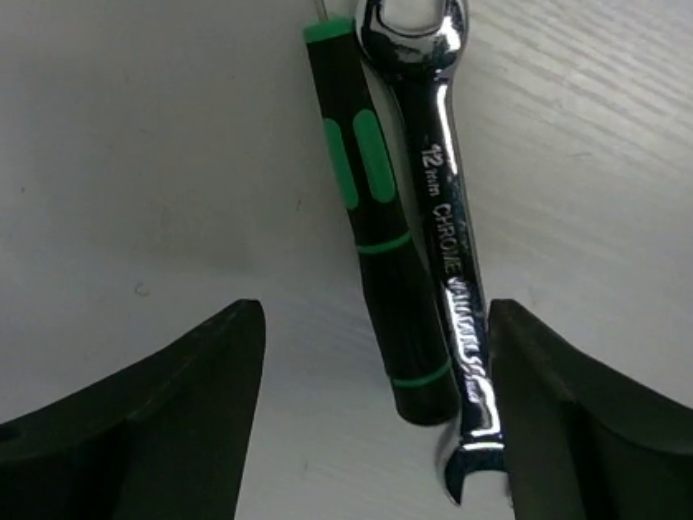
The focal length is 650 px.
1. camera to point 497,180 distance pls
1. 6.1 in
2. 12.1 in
1
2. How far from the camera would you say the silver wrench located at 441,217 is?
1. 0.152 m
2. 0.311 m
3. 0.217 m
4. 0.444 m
1
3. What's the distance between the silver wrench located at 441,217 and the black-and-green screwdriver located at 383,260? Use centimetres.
1.8 cm.
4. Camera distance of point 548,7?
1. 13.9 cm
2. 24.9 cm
1
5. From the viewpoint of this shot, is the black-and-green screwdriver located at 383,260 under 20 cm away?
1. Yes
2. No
1
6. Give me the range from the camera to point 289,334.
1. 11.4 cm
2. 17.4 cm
2
